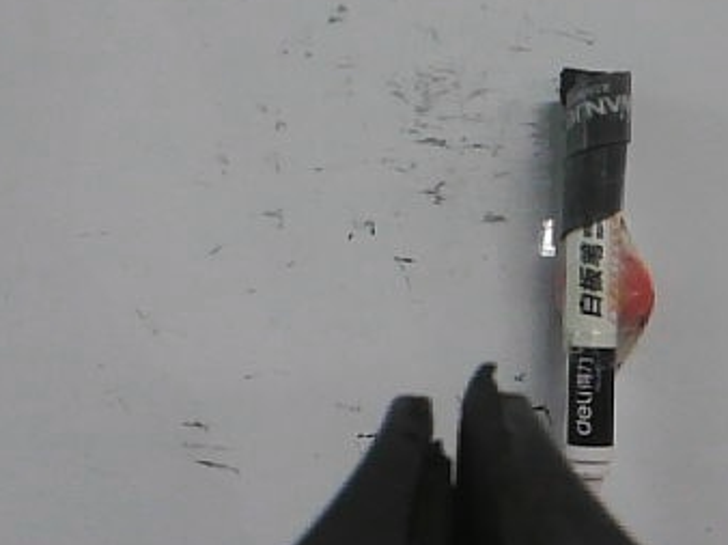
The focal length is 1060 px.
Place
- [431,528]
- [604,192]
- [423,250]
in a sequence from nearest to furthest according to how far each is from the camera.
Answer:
[431,528], [604,192], [423,250]

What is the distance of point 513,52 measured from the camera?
326 mm

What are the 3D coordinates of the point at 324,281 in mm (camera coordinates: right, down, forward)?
(-12, 3, 328)

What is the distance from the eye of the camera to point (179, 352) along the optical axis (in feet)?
1.085

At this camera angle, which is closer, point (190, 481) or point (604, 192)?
point (604, 192)

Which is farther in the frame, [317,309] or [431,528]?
[317,309]

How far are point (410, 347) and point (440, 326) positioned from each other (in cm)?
1.1

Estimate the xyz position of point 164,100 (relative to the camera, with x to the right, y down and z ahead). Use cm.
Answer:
(-6.2, -5.4, 33.7)

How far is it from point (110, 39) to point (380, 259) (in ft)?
0.358

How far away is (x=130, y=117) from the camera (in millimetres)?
337

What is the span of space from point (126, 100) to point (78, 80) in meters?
0.016

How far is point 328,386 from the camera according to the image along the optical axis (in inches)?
12.81

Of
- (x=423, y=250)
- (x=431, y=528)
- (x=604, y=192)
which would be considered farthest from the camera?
(x=423, y=250)

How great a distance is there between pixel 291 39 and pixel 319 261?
7.0 cm

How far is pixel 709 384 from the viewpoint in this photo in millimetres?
314

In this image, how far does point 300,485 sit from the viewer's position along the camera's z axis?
324 mm

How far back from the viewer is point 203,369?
0.330m

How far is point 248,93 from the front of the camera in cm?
33.4

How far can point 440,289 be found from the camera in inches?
12.75

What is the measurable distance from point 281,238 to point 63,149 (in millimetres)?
73

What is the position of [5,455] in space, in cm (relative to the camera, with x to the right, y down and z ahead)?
(-10.6, 5.4, 33.4)

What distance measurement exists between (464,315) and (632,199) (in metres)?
0.063

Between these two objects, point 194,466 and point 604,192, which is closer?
point 604,192
